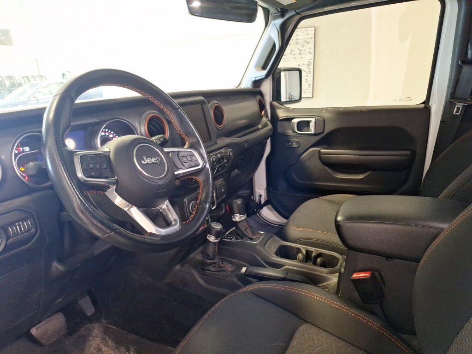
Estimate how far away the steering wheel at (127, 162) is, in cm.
64.5
